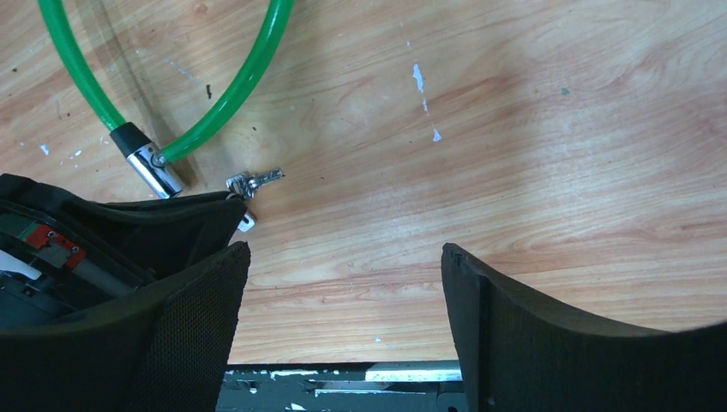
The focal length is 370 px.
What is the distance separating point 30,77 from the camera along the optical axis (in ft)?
0.976

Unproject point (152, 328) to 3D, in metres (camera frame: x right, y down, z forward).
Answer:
(-0.045, 0.027, 0.079)

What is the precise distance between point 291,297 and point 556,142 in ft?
0.665

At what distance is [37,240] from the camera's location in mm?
129

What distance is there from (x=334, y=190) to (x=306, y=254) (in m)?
0.054

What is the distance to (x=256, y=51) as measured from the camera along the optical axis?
19.4 cm

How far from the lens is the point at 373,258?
24.1 cm

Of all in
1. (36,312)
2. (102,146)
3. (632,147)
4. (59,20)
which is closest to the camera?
(36,312)

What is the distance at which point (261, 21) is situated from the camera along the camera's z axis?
0.712 feet

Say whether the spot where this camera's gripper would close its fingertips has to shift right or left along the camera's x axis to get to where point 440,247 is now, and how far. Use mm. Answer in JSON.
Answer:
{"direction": "right", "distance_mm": 54}

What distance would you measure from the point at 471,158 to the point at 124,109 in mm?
253

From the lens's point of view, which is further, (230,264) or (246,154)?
(246,154)

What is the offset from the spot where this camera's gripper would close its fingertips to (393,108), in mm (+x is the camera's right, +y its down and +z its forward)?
(24, -73, 58)

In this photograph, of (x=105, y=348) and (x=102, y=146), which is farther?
(x=102, y=146)

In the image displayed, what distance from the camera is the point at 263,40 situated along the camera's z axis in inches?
7.54

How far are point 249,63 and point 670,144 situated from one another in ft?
0.691

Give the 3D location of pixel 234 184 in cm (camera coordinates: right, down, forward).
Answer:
(-8.5, -1.3, 25.0)

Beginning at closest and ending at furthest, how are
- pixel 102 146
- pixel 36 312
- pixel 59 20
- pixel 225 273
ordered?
1. pixel 225 273
2. pixel 36 312
3. pixel 59 20
4. pixel 102 146

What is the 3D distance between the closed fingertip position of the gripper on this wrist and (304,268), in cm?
12.1

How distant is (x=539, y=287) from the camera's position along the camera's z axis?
0.689ft

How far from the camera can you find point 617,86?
0.169 meters

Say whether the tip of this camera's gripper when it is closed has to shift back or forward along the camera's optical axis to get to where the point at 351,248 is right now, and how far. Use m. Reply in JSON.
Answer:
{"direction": "forward", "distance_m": 0.095}

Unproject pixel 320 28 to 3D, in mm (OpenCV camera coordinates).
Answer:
(-22, -99, 207)

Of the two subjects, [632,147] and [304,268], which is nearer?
[632,147]

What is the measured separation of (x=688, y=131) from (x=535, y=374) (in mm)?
164

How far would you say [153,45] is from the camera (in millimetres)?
248

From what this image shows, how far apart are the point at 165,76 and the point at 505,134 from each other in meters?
0.226
